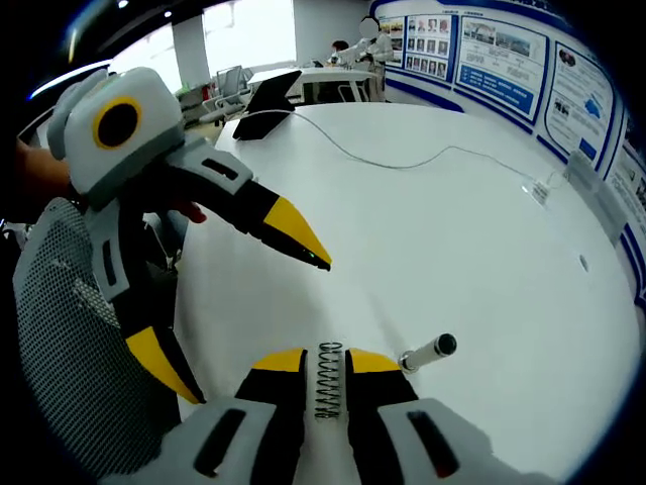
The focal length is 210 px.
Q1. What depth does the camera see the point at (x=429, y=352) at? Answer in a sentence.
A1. Measured from the camera, the point at (x=429, y=352) is 8.9 centimetres away.

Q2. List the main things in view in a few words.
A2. Two grippers, spring, metallic cylinder, white table, thin cable, chairs, display boards, windows, people

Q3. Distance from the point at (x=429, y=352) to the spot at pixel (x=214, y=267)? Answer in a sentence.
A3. Going straight from the spot at pixel (x=214, y=267) to the point at (x=429, y=352) covers 18.6 centimetres.

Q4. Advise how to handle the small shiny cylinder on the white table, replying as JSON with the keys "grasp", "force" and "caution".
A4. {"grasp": "close the fingers on opposite sides of its curved body", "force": "gentle but firm", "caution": "its smooth round surface could slip or roll"}

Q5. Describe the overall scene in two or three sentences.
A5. A gripper with black and yellow fingers is over a large white table, with a coil spring between its fingertips and a small metallic cylinder nearby. A second gripper of similar design reaches in from the left, beside a mesh-backed chair. In the background are bright windows, office furniture, people and a wall of blue-framed display boards.

